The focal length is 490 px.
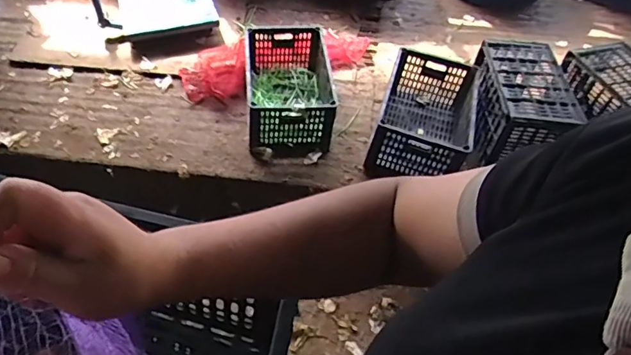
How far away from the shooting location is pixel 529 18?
2.06 meters

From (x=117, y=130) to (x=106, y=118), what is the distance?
0.09 metres

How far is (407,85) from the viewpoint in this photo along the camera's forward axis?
1766mm

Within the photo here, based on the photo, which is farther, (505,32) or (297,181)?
(505,32)

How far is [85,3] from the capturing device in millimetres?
2005

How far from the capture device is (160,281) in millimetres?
300

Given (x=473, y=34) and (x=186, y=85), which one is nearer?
(x=186, y=85)

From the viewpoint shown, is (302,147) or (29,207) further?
(302,147)

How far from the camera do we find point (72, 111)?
1717 mm

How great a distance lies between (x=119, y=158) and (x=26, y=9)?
1.05m

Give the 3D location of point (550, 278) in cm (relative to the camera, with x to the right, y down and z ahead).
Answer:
(10.1, 4.3, 22.7)

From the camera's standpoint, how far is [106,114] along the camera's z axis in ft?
5.65

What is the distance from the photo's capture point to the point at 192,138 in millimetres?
1663

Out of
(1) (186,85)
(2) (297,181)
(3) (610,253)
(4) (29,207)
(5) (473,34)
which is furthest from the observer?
(5) (473,34)

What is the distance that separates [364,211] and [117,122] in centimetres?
152.9

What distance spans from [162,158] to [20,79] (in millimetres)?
723

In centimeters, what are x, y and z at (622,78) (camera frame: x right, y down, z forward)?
(91.6, -30.2, 153.7)

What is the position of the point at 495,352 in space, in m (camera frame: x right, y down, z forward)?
(0.076, 0.075, 0.224)

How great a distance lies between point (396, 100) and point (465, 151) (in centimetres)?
42.3

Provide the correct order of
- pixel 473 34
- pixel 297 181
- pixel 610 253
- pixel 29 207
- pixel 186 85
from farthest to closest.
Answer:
pixel 473 34, pixel 186 85, pixel 297 181, pixel 29 207, pixel 610 253

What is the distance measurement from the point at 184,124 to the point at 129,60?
439mm

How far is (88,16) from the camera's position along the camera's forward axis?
1968 mm

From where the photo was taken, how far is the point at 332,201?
400mm
